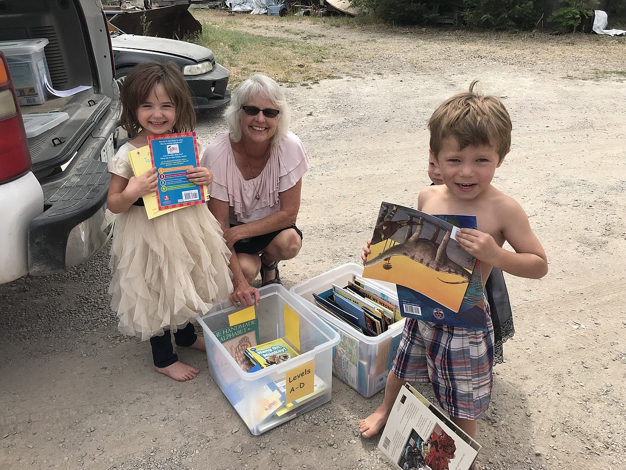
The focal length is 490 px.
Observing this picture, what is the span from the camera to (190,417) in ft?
7.45

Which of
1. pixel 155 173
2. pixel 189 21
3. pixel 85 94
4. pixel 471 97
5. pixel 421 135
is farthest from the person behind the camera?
pixel 189 21

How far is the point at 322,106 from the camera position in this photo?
275 inches

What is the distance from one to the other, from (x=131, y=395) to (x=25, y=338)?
83 cm

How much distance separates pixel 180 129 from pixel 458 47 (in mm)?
11538

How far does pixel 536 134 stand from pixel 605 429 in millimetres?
4550

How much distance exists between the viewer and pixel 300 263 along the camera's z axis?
3.46 m

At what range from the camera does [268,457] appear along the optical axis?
6.76ft

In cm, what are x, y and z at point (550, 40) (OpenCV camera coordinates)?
(633, -515, 1313)

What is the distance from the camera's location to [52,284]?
3.22 m

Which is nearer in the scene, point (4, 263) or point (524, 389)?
point (4, 263)

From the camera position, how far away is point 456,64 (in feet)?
32.9

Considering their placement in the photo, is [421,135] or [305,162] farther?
[421,135]

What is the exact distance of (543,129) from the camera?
20.2 ft

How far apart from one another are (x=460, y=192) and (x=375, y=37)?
13766 mm

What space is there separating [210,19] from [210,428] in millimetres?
19127

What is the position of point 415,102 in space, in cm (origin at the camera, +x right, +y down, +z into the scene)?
(153, -198, 736)

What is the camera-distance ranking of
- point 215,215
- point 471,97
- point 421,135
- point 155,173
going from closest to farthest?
point 471,97 → point 155,173 → point 215,215 → point 421,135

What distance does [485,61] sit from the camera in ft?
33.9

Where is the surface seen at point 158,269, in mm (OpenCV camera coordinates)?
(-695, 154, 2223)

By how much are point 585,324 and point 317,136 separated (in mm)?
3777

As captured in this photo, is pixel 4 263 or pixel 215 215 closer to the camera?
pixel 4 263

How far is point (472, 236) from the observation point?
63.2 inches
